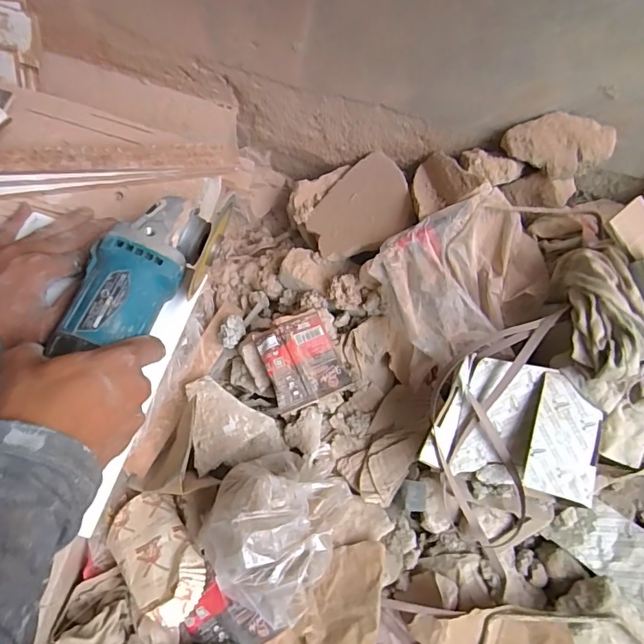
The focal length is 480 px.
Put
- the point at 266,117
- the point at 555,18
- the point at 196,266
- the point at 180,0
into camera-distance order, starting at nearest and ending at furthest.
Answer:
the point at 196,266 → the point at 555,18 → the point at 180,0 → the point at 266,117

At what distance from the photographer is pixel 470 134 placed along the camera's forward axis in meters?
0.596

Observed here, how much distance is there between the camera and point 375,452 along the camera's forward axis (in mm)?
529

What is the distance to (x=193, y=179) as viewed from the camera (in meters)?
0.504

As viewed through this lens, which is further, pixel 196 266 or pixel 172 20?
pixel 172 20

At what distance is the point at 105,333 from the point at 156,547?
25.2 cm

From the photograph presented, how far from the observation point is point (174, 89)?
62.1 cm

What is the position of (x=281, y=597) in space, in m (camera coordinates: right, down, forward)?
(-0.035, 0.242, 0.410)

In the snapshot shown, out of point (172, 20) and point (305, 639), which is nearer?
point (305, 639)

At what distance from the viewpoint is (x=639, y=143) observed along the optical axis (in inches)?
21.86

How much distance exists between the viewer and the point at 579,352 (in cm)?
44.8

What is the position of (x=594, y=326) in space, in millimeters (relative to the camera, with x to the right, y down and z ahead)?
(245, 4, 440)

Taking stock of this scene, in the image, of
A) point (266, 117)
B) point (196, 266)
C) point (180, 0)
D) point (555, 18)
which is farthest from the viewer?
point (266, 117)

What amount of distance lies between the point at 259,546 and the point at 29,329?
0.260 meters

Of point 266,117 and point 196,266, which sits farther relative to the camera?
point 266,117

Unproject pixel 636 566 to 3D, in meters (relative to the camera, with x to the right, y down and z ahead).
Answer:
(0.295, 0.230, 0.451)

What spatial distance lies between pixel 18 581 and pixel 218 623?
0.287 meters

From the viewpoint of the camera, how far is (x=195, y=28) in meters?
0.541

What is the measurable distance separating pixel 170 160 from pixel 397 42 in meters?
0.266

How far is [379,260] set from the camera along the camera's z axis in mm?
543

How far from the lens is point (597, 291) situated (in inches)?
17.55

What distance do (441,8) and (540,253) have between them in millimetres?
265

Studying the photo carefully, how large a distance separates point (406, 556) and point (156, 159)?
48.4cm
